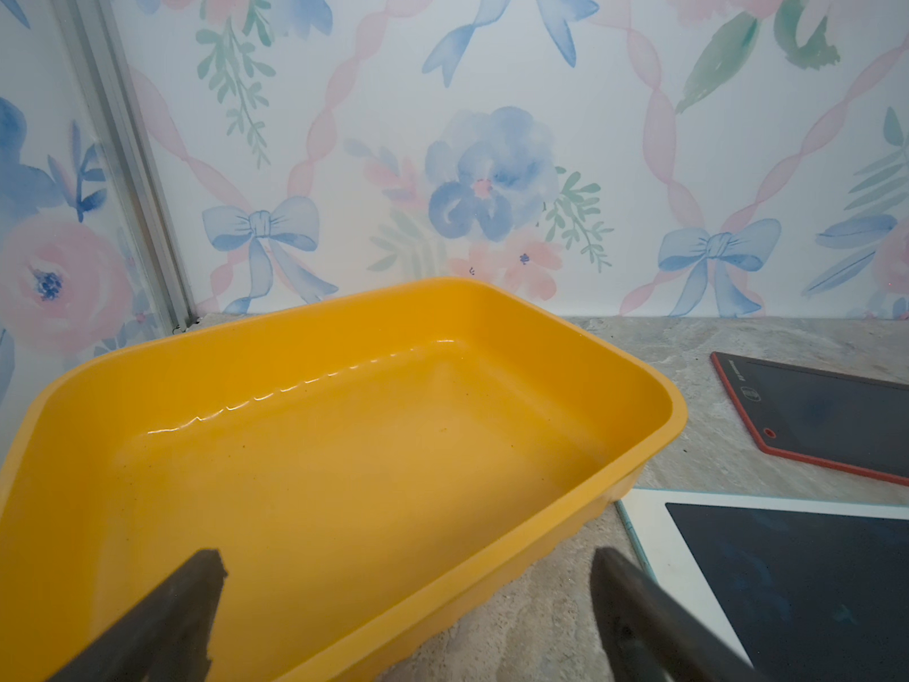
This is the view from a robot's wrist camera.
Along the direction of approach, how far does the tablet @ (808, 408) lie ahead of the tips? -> The gripper's remaining advance to be level with the tablet @ (808, 408) is 204 mm.
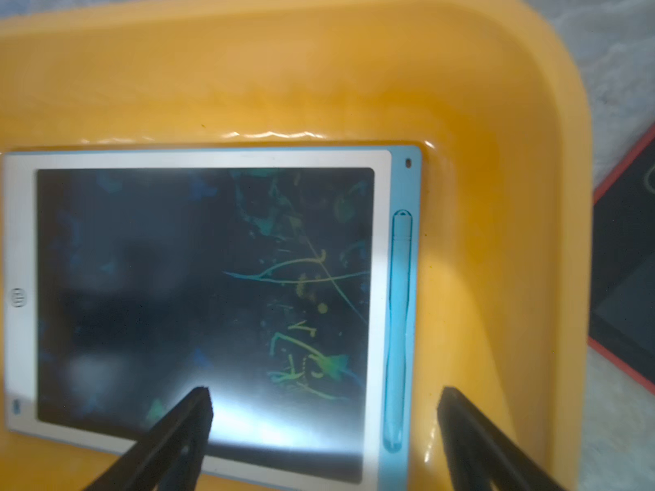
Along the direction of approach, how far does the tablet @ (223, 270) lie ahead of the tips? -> The gripper's remaining advance to be level with the tablet @ (223, 270) is 60 mm.
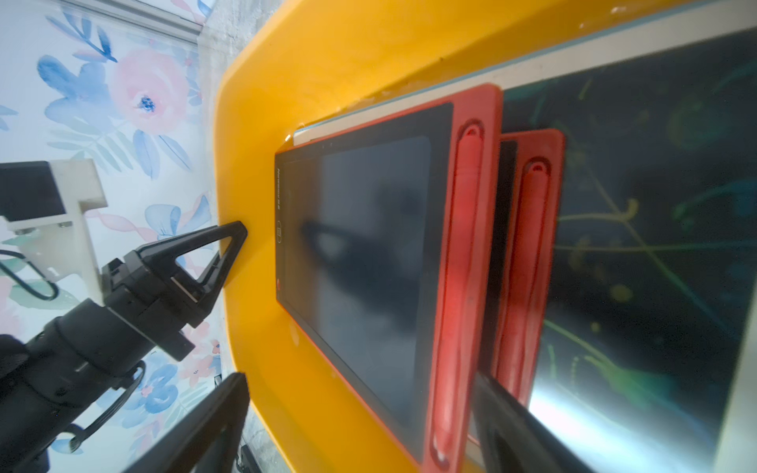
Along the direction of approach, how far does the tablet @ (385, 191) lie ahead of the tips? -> The gripper's remaining advance to be level with the tablet @ (385, 191) is 64 mm.
